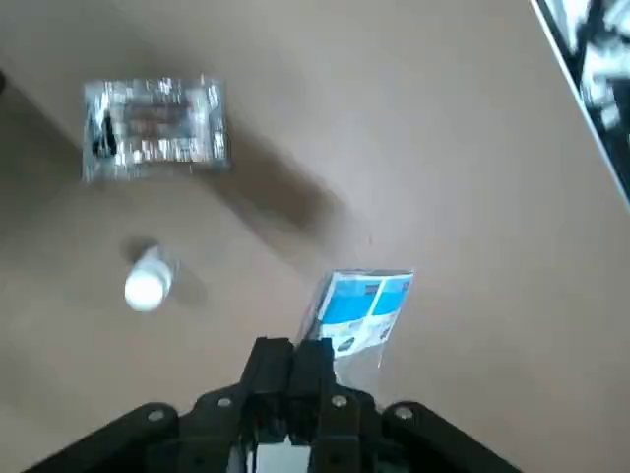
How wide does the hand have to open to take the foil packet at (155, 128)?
6.5 centimeters.
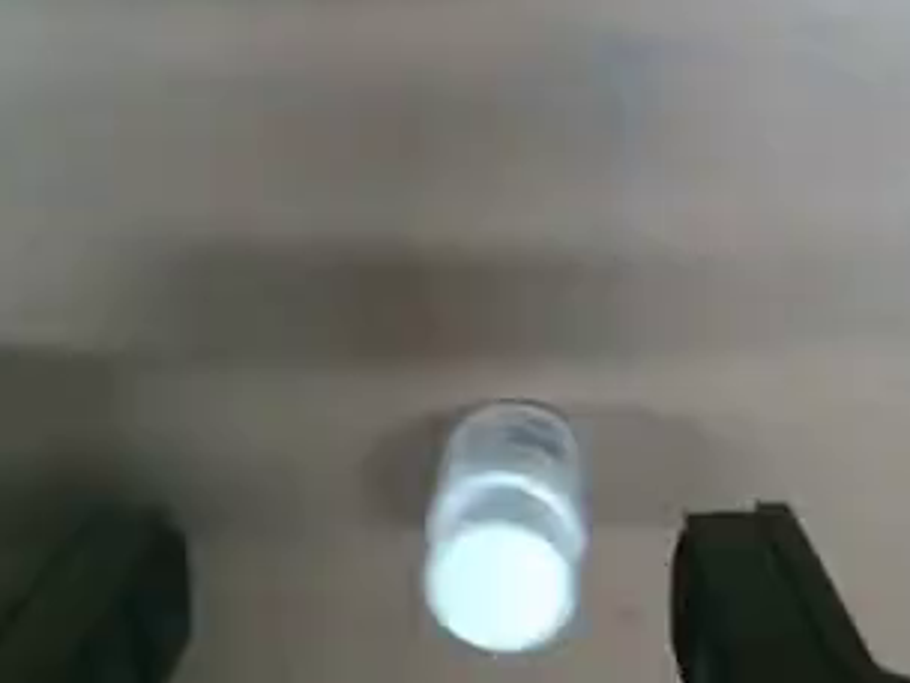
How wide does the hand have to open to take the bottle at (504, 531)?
3.4 centimeters.
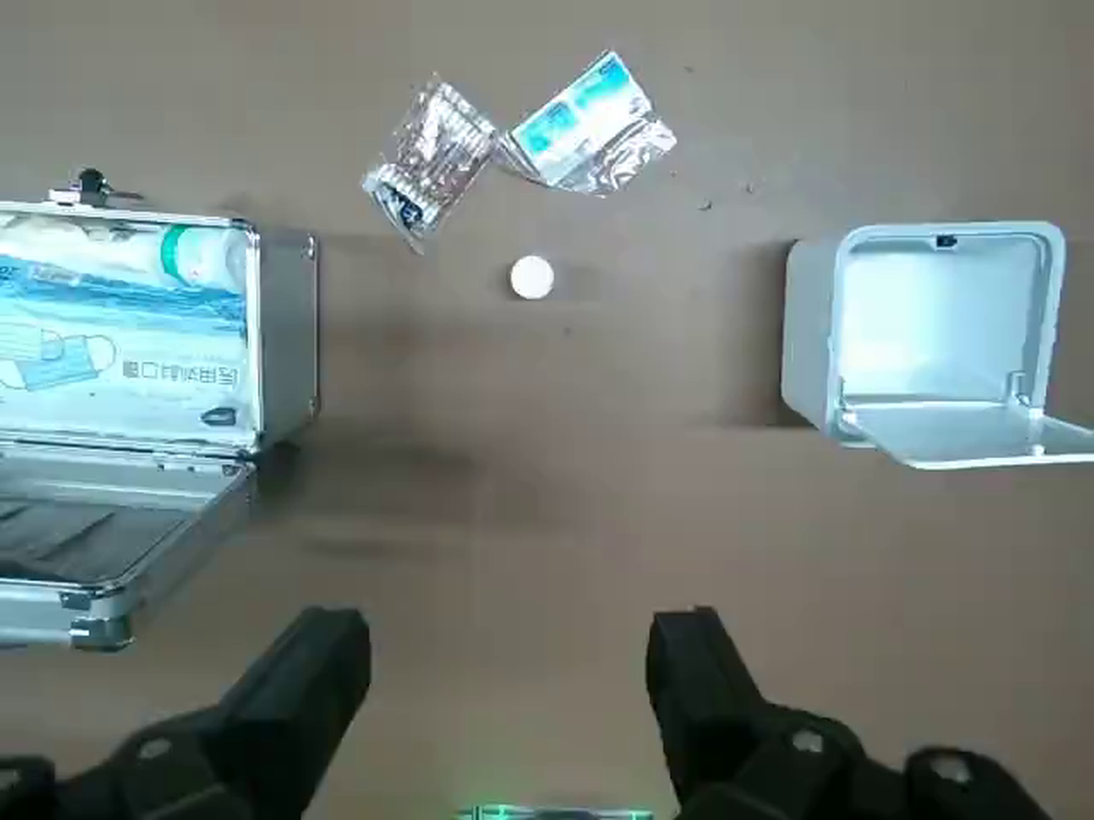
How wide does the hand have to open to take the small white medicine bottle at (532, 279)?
3.6 centimeters.
